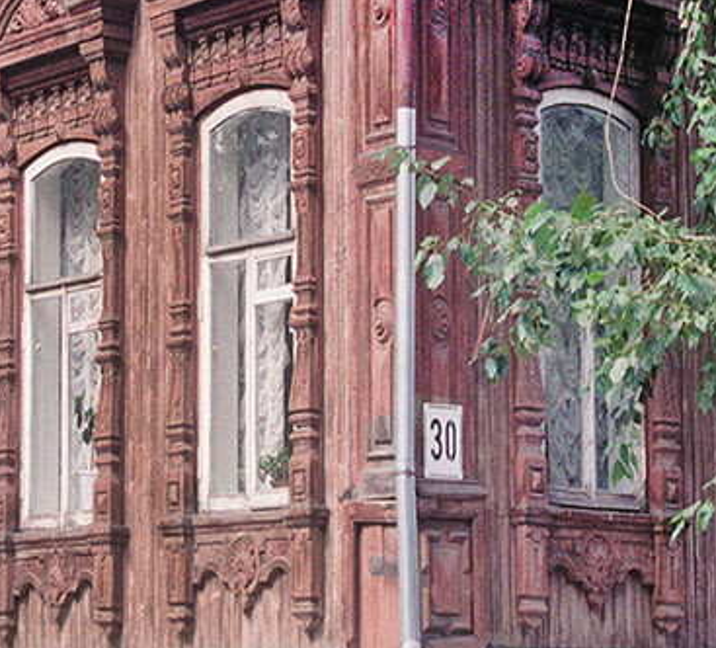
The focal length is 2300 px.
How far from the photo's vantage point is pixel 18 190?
13.9 m

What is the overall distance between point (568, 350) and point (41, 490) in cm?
336

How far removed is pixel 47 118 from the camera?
1374 centimetres

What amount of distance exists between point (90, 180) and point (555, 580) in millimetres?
3790

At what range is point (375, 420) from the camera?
11.3 meters

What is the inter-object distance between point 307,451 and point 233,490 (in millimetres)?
852

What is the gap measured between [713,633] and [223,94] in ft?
13.1

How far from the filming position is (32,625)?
1342 centimetres

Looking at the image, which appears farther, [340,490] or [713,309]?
[340,490]

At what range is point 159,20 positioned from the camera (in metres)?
12.9

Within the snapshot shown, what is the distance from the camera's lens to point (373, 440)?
1133cm

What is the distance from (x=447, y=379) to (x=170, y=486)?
73.0 inches

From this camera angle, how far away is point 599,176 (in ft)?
42.1

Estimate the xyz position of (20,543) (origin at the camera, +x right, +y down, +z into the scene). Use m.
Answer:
(-1.99, 1.30, 13.53)

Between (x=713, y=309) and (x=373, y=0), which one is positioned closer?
(x=713, y=309)

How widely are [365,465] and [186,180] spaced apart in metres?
2.16

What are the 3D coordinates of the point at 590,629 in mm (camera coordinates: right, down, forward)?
(1203, 1585, 12055)

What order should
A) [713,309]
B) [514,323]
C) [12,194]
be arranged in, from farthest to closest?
[12,194] → [514,323] → [713,309]

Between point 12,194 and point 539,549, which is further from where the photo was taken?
point 12,194

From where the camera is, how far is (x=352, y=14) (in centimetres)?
1181

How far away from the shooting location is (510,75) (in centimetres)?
1211

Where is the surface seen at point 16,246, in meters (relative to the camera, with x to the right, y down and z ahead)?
(-2.06, -0.47, 13.82)

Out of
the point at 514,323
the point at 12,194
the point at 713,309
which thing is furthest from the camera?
the point at 12,194
